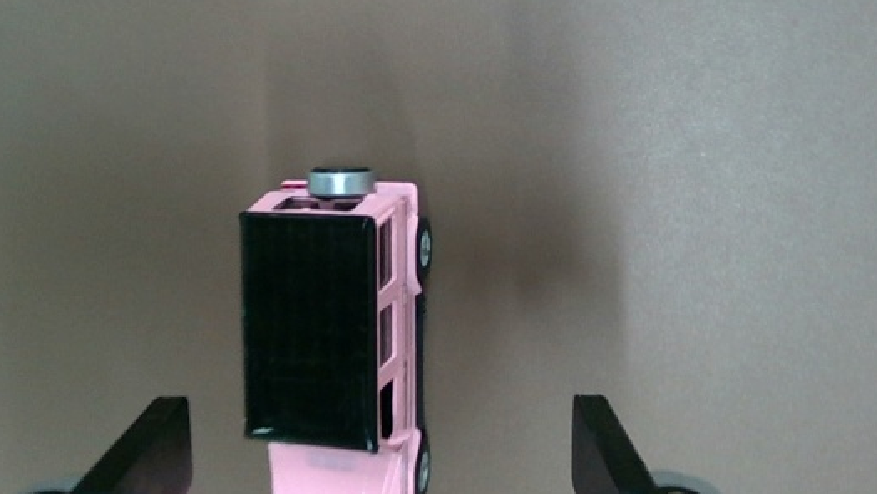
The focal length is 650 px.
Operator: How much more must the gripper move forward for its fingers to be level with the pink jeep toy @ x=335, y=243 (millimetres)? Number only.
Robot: 23
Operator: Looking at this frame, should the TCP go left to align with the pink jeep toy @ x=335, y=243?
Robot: Yep
